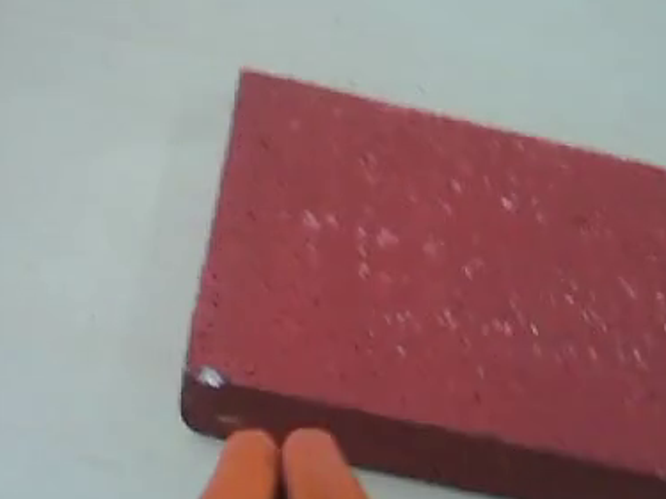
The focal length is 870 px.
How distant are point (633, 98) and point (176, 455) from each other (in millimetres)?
282

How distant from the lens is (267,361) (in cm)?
25.9

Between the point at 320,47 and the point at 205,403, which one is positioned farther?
the point at 320,47

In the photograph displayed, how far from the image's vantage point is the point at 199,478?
286mm

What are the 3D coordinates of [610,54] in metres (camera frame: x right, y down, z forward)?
(0.136, -0.096, 0.448)

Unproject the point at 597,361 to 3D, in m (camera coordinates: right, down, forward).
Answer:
(0.085, 0.036, 0.291)

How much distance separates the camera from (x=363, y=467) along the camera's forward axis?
29.8 centimetres

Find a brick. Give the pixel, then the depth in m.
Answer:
(505,292), 0.294 m

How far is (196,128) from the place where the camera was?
1.184 ft

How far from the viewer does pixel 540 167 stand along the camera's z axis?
32.7 centimetres

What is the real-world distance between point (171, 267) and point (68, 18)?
0.426 ft

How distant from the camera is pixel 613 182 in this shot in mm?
334

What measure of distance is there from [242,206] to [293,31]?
148 millimetres

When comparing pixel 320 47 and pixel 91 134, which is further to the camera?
pixel 320 47

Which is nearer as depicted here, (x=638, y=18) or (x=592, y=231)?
(x=592, y=231)

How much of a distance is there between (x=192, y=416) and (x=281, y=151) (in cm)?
9.4

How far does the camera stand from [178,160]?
13.79 inches

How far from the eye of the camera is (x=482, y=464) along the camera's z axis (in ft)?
0.926
